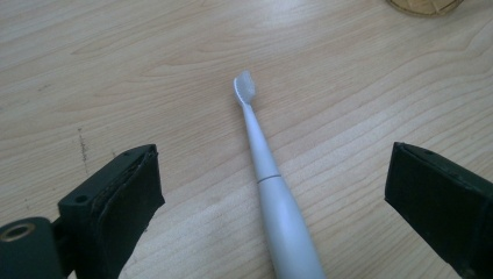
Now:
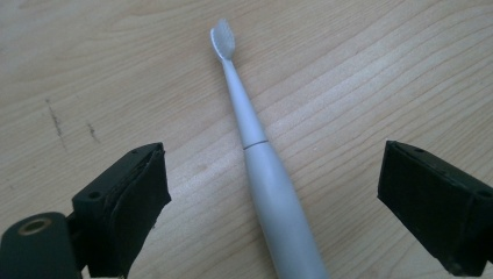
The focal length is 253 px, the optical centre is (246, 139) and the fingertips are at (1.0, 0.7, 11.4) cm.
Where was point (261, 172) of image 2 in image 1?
[273, 203]
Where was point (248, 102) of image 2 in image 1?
[264, 140]
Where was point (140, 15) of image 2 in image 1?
[172, 65]
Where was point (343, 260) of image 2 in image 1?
out of view
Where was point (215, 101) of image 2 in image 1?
[233, 140]
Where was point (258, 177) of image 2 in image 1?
[271, 207]
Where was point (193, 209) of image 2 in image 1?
[203, 241]
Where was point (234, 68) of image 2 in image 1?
[252, 111]
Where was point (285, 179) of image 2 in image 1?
[296, 211]
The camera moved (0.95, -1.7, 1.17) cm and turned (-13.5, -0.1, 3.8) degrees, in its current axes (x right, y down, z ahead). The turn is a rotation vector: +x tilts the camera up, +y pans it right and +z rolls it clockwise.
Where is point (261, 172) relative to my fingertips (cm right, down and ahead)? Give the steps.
In image 1: (273, 203)
Lens distortion: small
With the camera's turn undone = (273, 203) rotated by (13.5, 0.1, -3.8) degrees = (275, 140)
Parallax in y = 140 - 172 = -32 px
Pixels from centre = 140 - 139 = 1 px
Depth = (focal length * move down - pixels from centre * move ahead) / parallax = (253 * (-1.7) - 1 * 1.17) / (-32) = (-430.1 - 1.17) / (-32) = -431.27 / (-32) = 13.5 cm
Right of the camera = (x - centre x) * depth / focal length = (261 - 246) * 13.5 / 253 = 0.8 cm
Down from the camera = (y - centre y) * depth / focal length = (172 - 139) * 13.5 / 253 = 1.8 cm
From the fingertips = (right, down, depth) - fingertips = (0.8, 1.8, 13.5) - (1.0, 0.7, 11.4) = (-0.2, 1.1, 2.1) cm
If I closed now, would that point be between the fingertips? no
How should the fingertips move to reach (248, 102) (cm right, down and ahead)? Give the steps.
In image 1: (264, 140)
Lens distortion: small
With the camera's turn undone = (264, 140) rotated by (13.5, 0.1, -3.8) degrees = (263, 78)
Parallax in y = 78 - 102 = -24 px
Pixels from centre = 78 - 139 = -61 px
Depth = (focal length * move down - pixels from centre * move ahead) / parallax = (253 * (-1.7) - (-61) * 1.17) / (-24) = (-430.1 - (-71.37)) / (-24) = -358.73 / (-24) = 14.9 cm
Right of the camera = (x - centre x) * depth / focal length = (248 - 246) * 14.9 / 253 = 0.1 cm
Down from the camera = (y - centre y) * depth / focal length = (102 - 139) * 14.9 / 253 = -2.2 cm
From the fingertips = (right, down, depth) - fingertips = (0.1, -2.2, 14.9) - (1.0, 0.7, 11.4) = (-0.9, -2.9, 3.5) cm
If I closed now, would that point be between the fingertips? no
